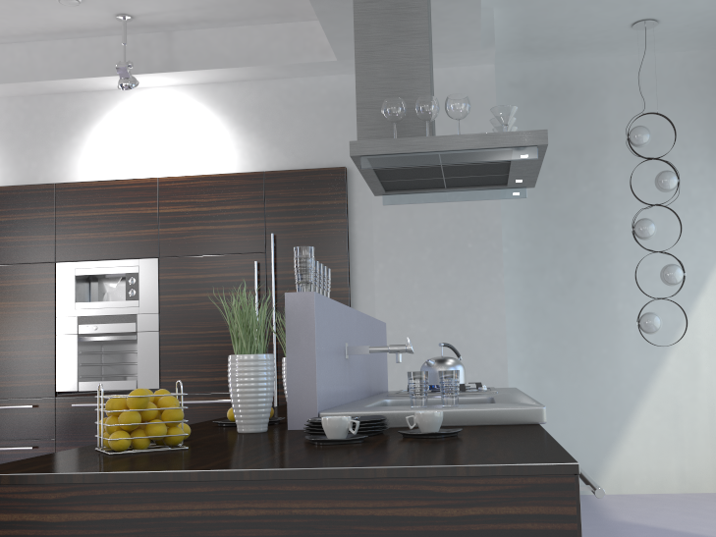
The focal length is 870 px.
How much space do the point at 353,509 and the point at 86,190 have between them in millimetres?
5389

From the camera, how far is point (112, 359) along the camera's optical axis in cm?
640

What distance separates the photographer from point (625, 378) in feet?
22.2

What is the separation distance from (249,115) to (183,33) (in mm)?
733

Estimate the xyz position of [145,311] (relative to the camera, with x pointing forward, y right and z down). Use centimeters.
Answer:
(641, -155, 32)

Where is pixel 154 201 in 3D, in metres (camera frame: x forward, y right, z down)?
(6.49, -1.50, -0.49)

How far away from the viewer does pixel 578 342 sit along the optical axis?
6.85 metres

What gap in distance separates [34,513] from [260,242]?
182 inches

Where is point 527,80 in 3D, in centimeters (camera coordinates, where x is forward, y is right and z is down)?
(714, 139, -153)

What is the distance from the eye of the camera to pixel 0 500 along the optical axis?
178cm

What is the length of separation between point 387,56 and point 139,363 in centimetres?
317

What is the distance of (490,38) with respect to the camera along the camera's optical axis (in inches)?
237

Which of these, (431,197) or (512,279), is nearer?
(431,197)

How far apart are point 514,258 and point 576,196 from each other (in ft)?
2.30

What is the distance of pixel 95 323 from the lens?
6.45 meters

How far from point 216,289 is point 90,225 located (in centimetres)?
108

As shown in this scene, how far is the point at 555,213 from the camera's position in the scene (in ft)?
22.9

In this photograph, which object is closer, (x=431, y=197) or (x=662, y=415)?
(x=431, y=197)

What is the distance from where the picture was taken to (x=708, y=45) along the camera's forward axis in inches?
271

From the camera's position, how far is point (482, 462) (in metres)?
1.69

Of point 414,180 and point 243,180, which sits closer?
point 414,180

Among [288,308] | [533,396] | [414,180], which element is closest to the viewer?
[288,308]

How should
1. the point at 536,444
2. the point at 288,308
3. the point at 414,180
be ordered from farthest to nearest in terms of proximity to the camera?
the point at 414,180 > the point at 288,308 > the point at 536,444
